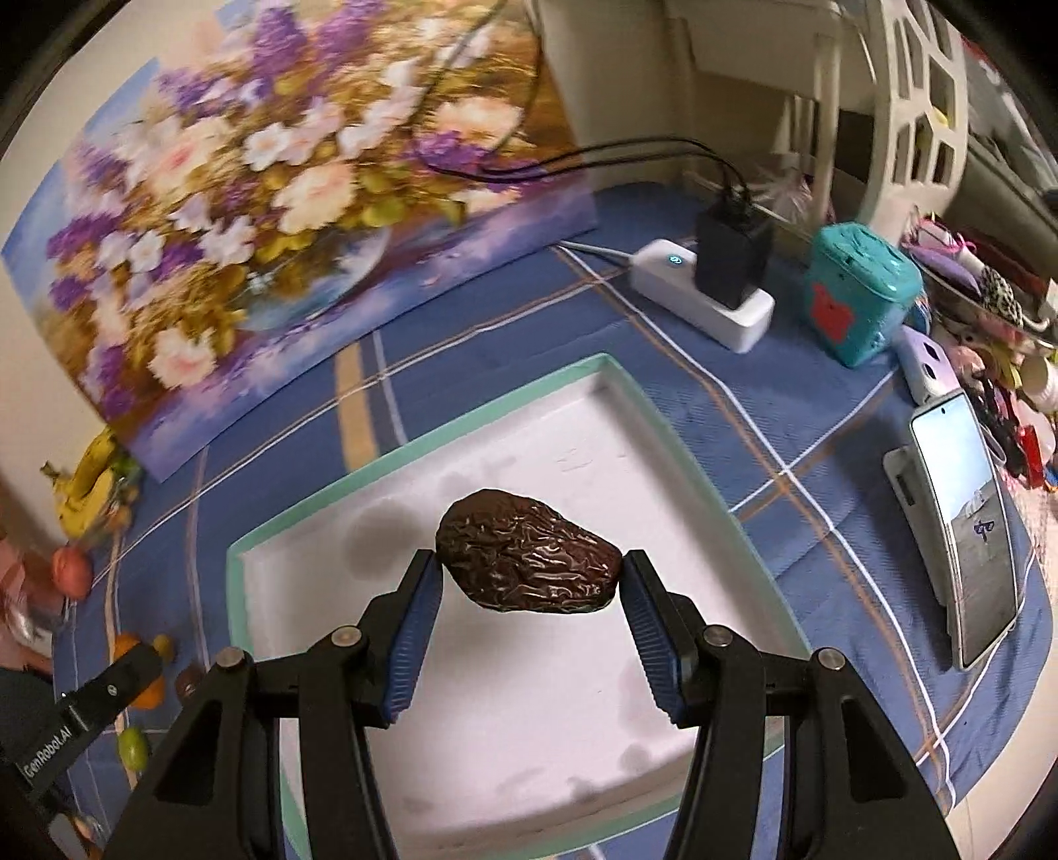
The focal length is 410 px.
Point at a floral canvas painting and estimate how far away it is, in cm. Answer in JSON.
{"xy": [251, 207], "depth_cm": 23.6}
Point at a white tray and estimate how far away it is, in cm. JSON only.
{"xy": [534, 741], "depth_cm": 16.4}
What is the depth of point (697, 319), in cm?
27.1
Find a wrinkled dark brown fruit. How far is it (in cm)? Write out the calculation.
Pixel: (512, 554)
Endpoints: (436, 534), (616, 582)
Size in the image = √((616 - 436)² + (582 - 534)²) = 186 px
Physical size ≈ 5.4 cm
Depth = focal length × physical size / size in the image = 410 × 5.4 / 186 = 11.9 cm
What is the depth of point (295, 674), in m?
0.064
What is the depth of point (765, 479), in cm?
20.7
